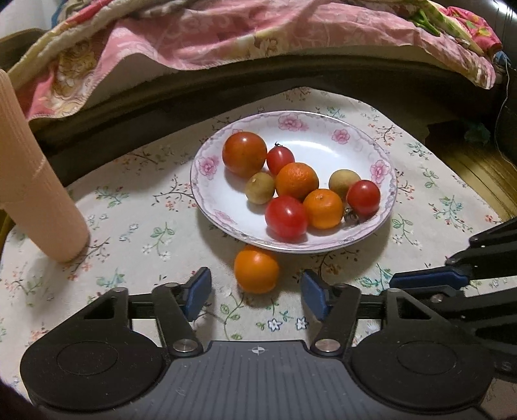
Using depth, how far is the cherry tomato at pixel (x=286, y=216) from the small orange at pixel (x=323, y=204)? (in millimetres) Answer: 31 millimetres
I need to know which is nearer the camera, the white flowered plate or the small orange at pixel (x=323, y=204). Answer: the small orange
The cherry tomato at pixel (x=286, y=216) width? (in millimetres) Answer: 29 millimetres
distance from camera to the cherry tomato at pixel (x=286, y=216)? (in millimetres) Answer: 169 millimetres
